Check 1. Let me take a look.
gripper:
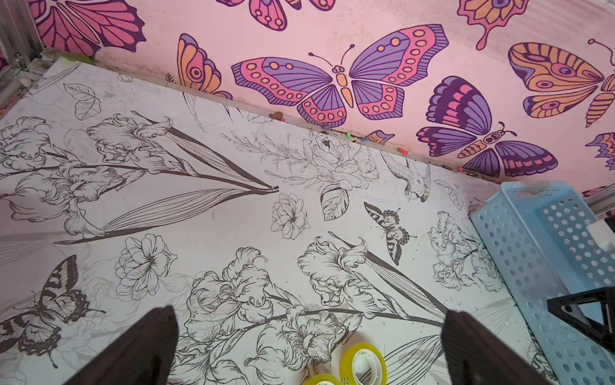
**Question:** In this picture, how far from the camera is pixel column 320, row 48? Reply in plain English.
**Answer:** The distance from the camera to pixel column 320, row 48 is 16.6 inches.

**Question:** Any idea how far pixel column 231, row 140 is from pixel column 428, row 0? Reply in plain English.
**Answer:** As the crow flies, pixel column 231, row 140 to pixel column 428, row 0 is 13.2 inches.

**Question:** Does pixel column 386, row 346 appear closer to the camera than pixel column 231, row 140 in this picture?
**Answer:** Yep.

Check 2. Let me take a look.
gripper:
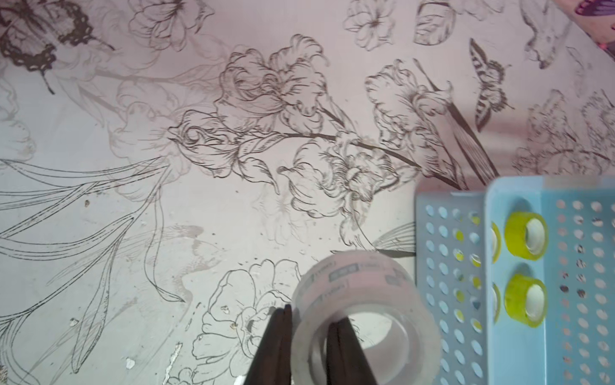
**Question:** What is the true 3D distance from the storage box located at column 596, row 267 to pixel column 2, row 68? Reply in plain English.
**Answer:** Going straight from the storage box located at column 596, row 267 to pixel column 2, row 68 covers 20.7 inches.

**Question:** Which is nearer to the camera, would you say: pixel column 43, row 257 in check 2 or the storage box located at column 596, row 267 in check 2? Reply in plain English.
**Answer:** Comparing pixel column 43, row 257 in check 2 with the storage box located at column 596, row 267 in check 2, the nearer to the camera is pixel column 43, row 257 in check 2.

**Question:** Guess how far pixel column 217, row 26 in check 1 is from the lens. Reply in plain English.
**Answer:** The camera is separated from pixel column 217, row 26 in check 1 by 15.8 inches.

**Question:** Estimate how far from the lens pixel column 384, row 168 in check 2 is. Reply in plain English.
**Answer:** Seen from the camera, pixel column 384, row 168 in check 2 lies at a depth of 10.6 inches.

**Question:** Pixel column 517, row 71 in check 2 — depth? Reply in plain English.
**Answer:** From where the picture was taken, pixel column 517, row 71 in check 2 is about 13.0 inches away.

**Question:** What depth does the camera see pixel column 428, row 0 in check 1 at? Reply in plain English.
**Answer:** From the lens, pixel column 428, row 0 in check 1 is about 14.3 inches away.

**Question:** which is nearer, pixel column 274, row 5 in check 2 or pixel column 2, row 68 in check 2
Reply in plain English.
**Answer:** Of pixel column 2, row 68 in check 2 and pixel column 274, row 5 in check 2, the one nearer the lens is pixel column 2, row 68 in check 2.

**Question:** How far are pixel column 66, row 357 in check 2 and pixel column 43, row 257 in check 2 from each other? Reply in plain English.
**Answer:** Straight-line distance, pixel column 66, row 357 in check 2 to pixel column 43, row 257 in check 2: 2.4 inches.

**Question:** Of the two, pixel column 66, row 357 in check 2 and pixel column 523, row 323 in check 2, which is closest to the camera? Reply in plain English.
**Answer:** When pixel column 66, row 357 in check 2 and pixel column 523, row 323 in check 2 are compared by distance to the camera, the closer is pixel column 66, row 357 in check 2.

